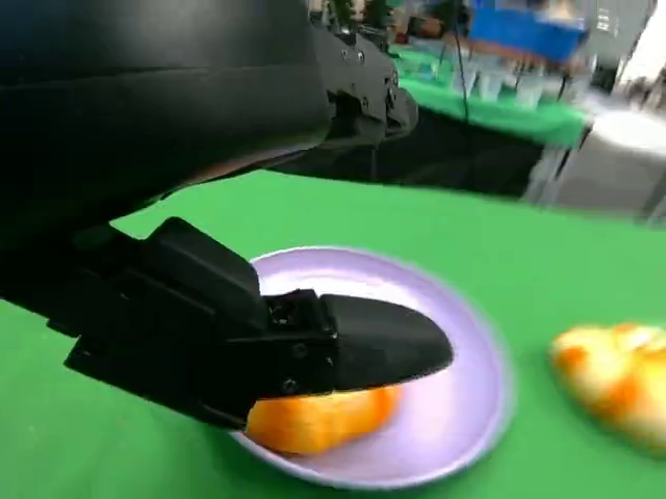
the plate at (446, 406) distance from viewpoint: 24.1 centimeters
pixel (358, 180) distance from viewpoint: 91.6 centimeters
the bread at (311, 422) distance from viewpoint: 19.8 centimeters
